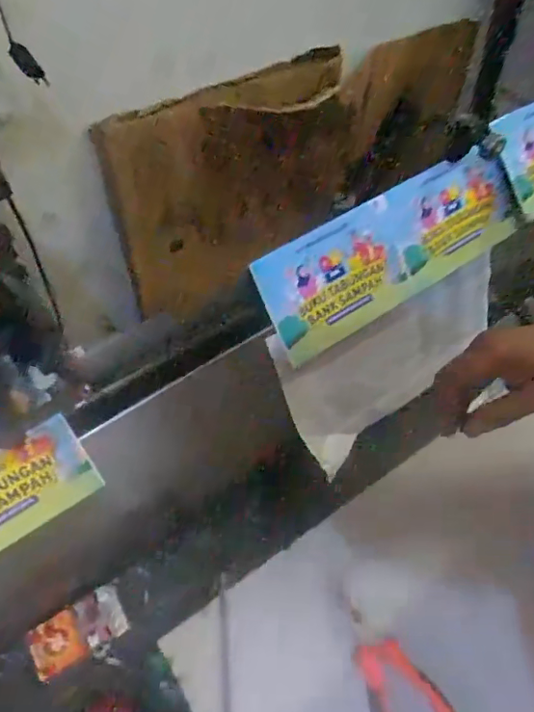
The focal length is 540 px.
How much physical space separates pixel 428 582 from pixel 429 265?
313 millimetres

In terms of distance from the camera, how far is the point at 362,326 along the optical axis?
1.769ft

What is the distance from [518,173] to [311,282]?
26.9 centimetres

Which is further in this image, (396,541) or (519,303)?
(519,303)

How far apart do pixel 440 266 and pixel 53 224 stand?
71.2cm

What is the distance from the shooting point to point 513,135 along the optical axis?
57.6 cm

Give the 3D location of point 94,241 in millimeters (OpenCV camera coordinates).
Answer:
(-325, -217, 1014)

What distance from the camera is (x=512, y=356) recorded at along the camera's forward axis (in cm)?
90.6

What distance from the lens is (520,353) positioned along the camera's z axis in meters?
0.905

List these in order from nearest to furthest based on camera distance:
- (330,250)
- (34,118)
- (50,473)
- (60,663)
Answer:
1. (50,473)
2. (330,250)
3. (60,663)
4. (34,118)

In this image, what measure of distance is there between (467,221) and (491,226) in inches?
1.19

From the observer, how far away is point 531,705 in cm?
43.1

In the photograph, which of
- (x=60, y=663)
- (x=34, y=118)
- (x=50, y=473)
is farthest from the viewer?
(x=34, y=118)

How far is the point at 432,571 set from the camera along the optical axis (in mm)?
510

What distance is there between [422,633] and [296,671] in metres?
0.114

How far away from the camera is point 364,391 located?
62.7cm

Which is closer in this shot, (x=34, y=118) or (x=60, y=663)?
(x=60, y=663)

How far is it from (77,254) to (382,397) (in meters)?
0.664

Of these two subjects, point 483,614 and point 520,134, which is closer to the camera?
point 483,614

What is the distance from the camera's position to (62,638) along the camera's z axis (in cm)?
58.1

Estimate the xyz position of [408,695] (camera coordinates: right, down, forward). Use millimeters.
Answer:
(116, 278, 439)

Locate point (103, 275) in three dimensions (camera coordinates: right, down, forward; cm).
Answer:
(-32.0, -15.9, 105.1)

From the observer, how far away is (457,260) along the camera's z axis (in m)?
0.576
